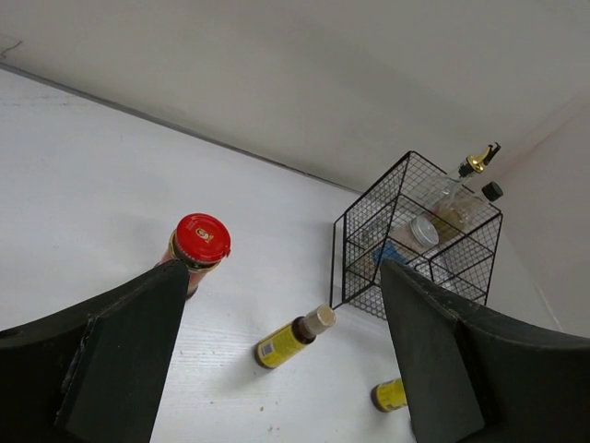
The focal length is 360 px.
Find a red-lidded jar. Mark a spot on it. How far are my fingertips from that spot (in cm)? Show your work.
Where the fingertips would meet: at (283, 266), depth ≈ 14.9 cm
Red-lidded jar: at (199, 242), depth ≈ 40.5 cm
Forward = object depth − fingertip depth = 40.5 − 14.9 = 25.6 cm
Right of the fingertips ≈ -10.4 cm
Down from the fingertips ≈ 0.1 cm
Straight-line distance = √(forward² + right² + down²) = √(25.6² + (-10.4)² + 0.1²) = 27.6 cm
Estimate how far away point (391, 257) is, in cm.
63.9
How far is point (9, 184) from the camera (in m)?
0.461
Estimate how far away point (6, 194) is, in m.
0.452
